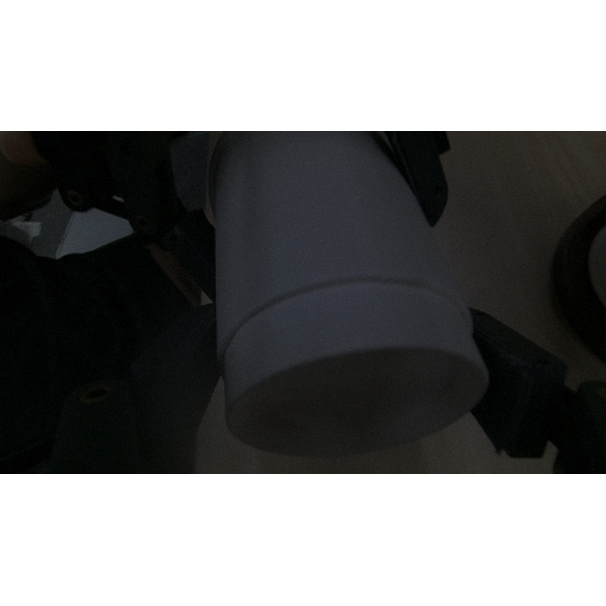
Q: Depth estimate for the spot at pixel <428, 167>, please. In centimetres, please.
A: 9.1
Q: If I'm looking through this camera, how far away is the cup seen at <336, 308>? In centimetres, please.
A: 5.4
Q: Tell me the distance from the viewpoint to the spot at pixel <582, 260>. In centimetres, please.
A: 14.7
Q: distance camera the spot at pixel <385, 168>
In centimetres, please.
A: 7.7
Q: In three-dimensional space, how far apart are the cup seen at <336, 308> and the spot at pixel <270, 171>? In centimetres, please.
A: 4.1
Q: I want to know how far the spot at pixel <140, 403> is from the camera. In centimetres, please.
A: 5.7
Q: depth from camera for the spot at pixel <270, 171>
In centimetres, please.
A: 7.5
